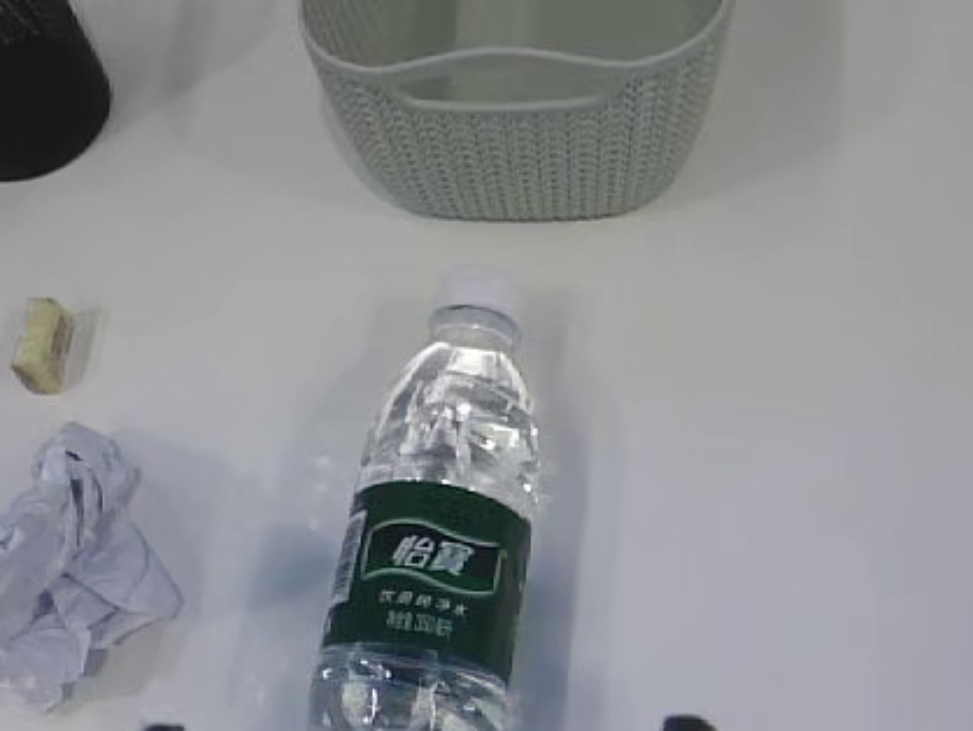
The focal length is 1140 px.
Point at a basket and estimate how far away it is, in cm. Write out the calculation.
Position in the image: (489, 110)
Edge pixels: (336, 110), (706, 110)
Apparent size = 706 − 336 = 370 px
True size ≈ 13.2 cm
Distance from the camera = focal length × true size / apparent size = 1140 × 13.2 / 370 = 40.7 cm
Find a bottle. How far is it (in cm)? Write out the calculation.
Position in the image: (410, 704)
Edge pixels: (350, 516), (529, 535)
Apparent size = √((529 − 350)² + (535 − 516)²) = 180 px
True size ≈ 5.7 cm
Distance from the camera = focal length × true size / apparent size = 1140 × 5.7 / 180 = 36.1 cm
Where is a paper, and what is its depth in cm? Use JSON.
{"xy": [59, 576], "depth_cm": 37.4}
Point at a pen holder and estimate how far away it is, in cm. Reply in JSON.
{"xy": [3, 75], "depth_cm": 46.9}
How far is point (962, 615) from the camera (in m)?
0.37
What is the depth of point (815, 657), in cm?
36.9
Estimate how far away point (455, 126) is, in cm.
39.6
